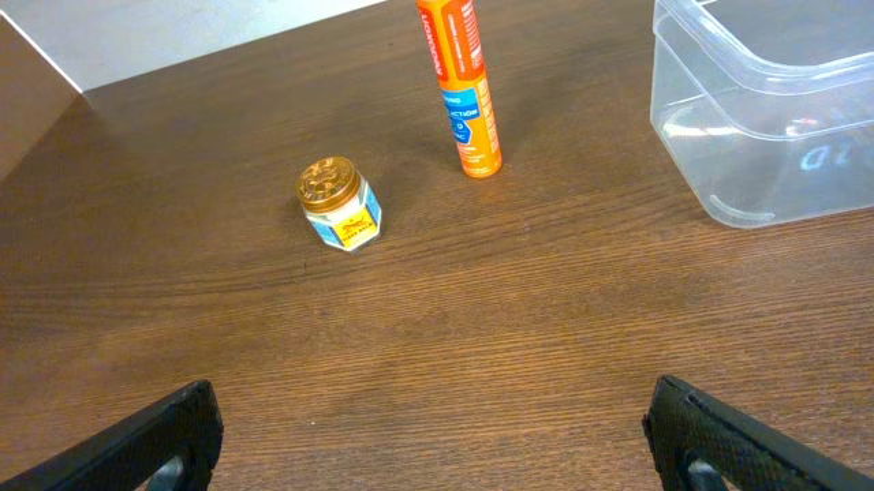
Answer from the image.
Q1. how far do the fingers have to go forward to get to the container seen at x=447, y=29
A1. around 18.1 cm

Q2. fingertips to the small jar seen at x=335, y=192, forward component along the gripper's axis only?
A2. around 17.8 cm

Q3. Would a move to the left bring the gripper in line with the small jar seen at x=335, y=192? Write 1 for yes and 0 for no.
A3. 1

Q4. Teleop question: on the wrist feed, do I drive up or down to aim at the container seen at x=447, y=29?
A4. up

